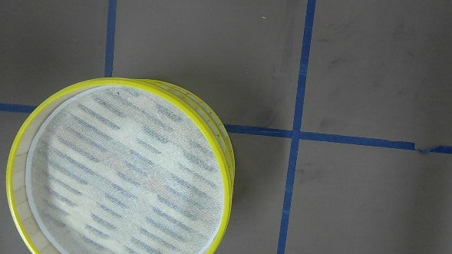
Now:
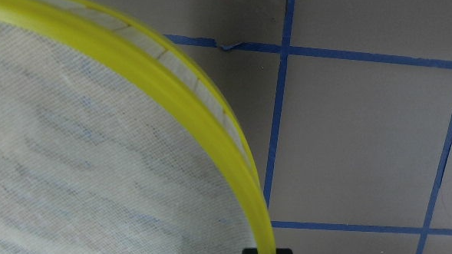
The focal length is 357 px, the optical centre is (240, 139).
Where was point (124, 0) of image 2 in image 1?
[335, 108]
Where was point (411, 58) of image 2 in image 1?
out of view
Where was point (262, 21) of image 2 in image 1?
out of view
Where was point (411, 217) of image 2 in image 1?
out of view
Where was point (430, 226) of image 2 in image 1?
out of view
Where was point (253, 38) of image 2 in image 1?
[450, 142]
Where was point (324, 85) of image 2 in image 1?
out of view
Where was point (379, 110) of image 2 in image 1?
out of view
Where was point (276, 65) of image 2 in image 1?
out of view
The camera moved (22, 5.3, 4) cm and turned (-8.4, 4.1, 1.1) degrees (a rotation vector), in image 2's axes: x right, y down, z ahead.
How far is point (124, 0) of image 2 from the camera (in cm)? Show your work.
Same point in image 1: (335, 108)
Lens distortion: small
Without the rotation = (335, 108) rotated by (8.4, -4.1, -1.1) degrees = (309, 54)
Parallax in x = 309 - 124 = 185 px
Pixels from centre = 309 - 240 = 69 px
Depth = (focal length * move right - pixels from centre * move ahead) / parallax = (357 * 22 - 69 * 4) / 185 = (7854 - 276) / 185 = 7578 / 185 = 41.0 cm
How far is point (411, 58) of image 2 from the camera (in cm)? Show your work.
Same point in image 1: out of view, so can't triangulate
Estimated depth ≈ 45.1 cm
